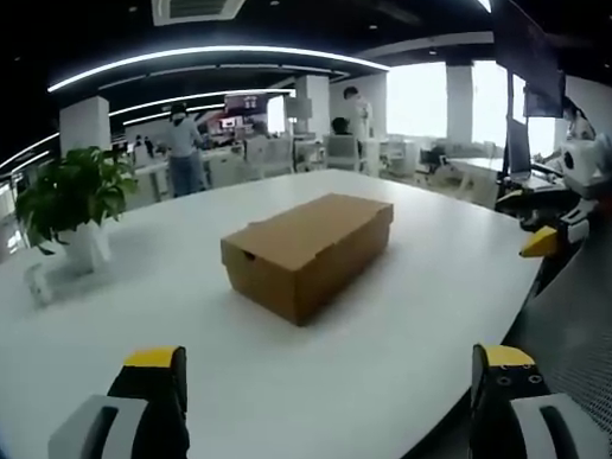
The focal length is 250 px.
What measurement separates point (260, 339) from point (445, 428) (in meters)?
0.241

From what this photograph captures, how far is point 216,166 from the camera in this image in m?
3.104

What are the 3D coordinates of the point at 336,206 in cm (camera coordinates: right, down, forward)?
(5.7, -4.3, 48.0)

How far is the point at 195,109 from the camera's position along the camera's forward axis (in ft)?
18.710

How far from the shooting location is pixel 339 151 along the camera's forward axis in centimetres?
318.9

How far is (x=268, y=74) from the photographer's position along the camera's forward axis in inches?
235.89

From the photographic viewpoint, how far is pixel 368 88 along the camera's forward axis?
566.7cm

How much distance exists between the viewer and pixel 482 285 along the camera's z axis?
1.153 feet

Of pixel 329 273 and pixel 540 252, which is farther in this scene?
pixel 329 273

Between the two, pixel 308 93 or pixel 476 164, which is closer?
pixel 476 164

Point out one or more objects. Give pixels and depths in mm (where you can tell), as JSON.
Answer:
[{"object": "small white cup", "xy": [40, 284]}, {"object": "potted plant", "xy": [76, 209]}, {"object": "brown cardboard shoe box", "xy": [306, 250], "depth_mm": 323}, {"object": "chair", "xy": [611, 346]}, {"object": "round white counter", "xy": [173, 304], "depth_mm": 366}]

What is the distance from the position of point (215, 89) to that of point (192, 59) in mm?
1894

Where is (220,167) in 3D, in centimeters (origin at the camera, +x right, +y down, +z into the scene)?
(-114.0, -81.6, 313.3)

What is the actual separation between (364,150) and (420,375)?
3.559m

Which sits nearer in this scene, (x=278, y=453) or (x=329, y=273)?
(x=278, y=453)

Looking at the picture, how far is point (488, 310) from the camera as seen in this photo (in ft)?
0.964

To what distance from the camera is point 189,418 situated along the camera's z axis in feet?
0.607

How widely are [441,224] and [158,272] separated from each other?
2.272 feet
